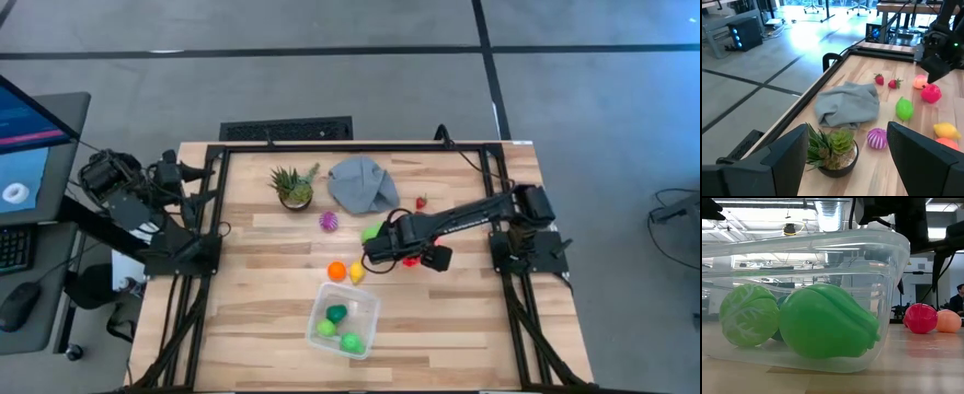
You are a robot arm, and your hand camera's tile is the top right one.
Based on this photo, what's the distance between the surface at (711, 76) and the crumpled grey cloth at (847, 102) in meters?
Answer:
2.82
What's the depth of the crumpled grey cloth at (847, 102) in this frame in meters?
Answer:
0.52
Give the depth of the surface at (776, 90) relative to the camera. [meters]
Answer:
2.20
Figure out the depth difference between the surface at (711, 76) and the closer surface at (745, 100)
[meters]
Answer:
0.54
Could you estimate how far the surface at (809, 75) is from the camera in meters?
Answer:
2.46
